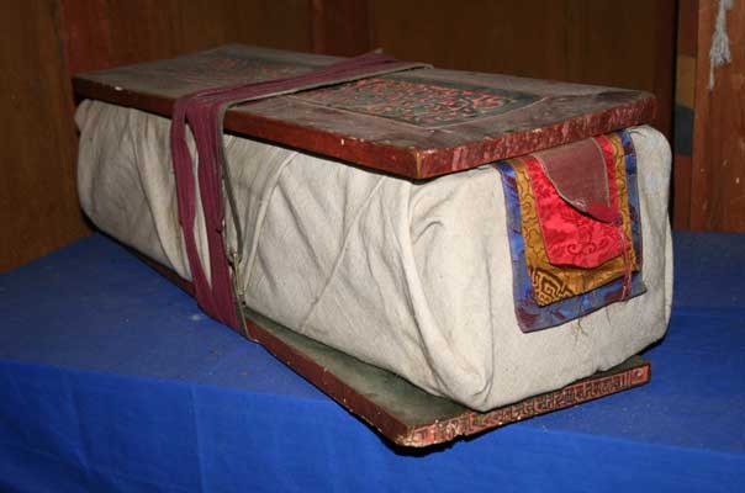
distance the bottom wooden board seen at (x=408, y=399) to the maroon binding cord seen at (x=212, y=167) (meters): 0.30
distance the white cloth wrapping seen at (x=382, y=259) to the wrapped manuscript bundle seen at (x=401, y=220) (meters): 0.05
distance the wooden book cover seen at (x=384, y=109) to point (x=471, y=395) (meters): 0.27
distance point (x=712, y=96) to point (x=63, y=264) (meters): 0.72
more remote of the white cloth wrapping seen at (x=382, y=259) and the maroon binding cord seen at (x=212, y=167): maroon binding cord
foreground pick, point (x=63, y=264) vs the wooden book cover seen at (x=384, y=109): wooden book cover seen at (x=384, y=109)
